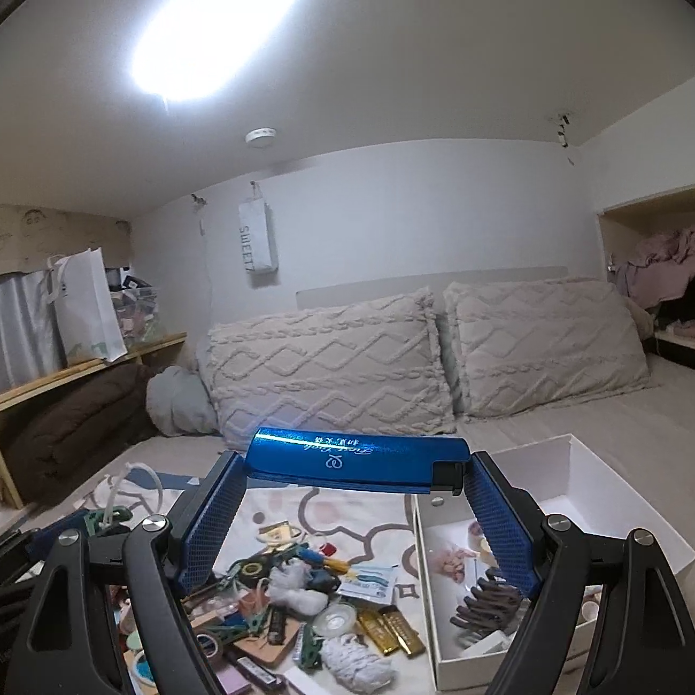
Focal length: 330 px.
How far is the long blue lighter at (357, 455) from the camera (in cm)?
11.8
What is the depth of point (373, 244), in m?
1.234
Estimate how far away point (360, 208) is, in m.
1.201
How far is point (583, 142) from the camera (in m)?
0.965
